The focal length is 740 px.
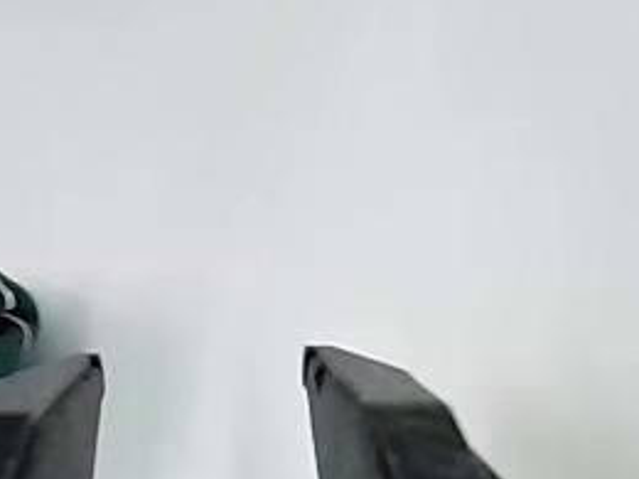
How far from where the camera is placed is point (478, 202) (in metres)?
0.144

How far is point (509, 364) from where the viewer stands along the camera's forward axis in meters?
0.128

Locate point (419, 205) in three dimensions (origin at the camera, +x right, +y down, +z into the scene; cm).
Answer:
(1.9, -0.7, 15.3)

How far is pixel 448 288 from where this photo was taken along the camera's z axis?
14.2 cm

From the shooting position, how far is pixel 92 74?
0.275 meters

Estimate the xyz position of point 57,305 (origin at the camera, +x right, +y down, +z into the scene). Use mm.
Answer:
(-88, 22, 242)

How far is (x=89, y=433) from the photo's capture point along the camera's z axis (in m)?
0.088

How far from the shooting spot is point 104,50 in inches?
10.81

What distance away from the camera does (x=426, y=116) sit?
0.532 feet

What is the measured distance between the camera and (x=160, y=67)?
0.241 metres

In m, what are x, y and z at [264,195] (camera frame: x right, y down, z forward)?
(-0.014, -0.011, 0.186)

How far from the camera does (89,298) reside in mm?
230
